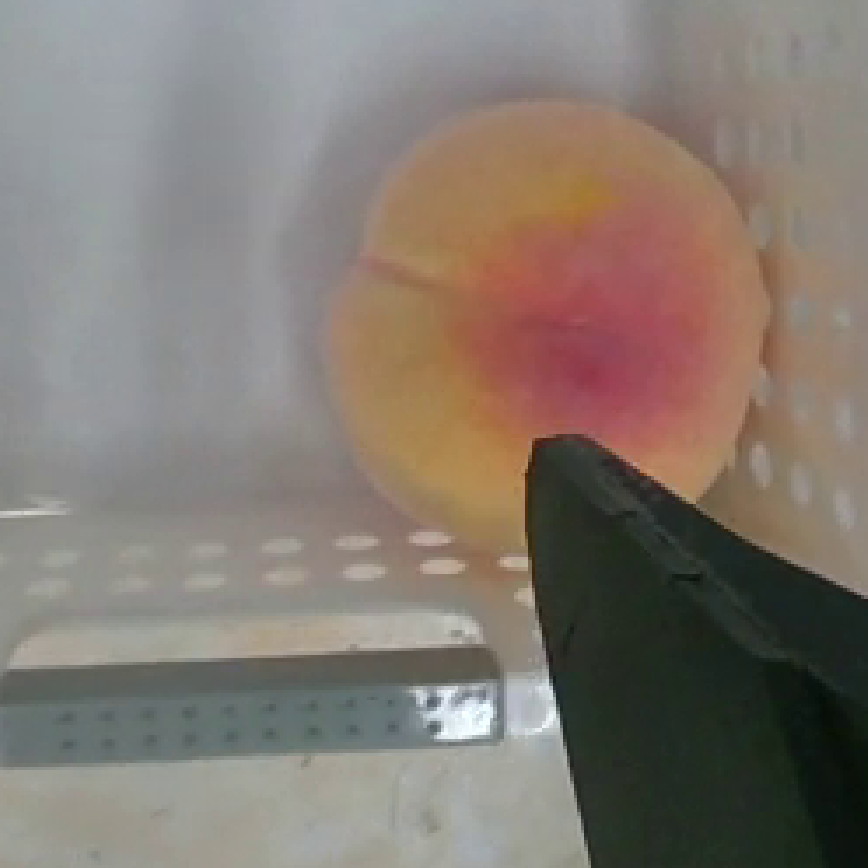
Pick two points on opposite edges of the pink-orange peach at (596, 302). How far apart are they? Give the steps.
Actual size ~ 7.4 cm
Edges: (332, 377), (757, 257)
Size in pixels = sqrt((757 - 332)**2 + (377 - 257)**2) = 442 px
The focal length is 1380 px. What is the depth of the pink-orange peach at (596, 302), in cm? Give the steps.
Distance = focal length * actual size / size in pixels = 1380 * 7.4 / 442 = 23.1 cm
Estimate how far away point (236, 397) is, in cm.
28.8
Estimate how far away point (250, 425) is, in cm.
28.9
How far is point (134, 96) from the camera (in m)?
0.283
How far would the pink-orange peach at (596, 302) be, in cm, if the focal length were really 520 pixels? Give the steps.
Distance = focal length * actual size / size in pixels = 520 * 7.4 / 442 = 8.7 cm
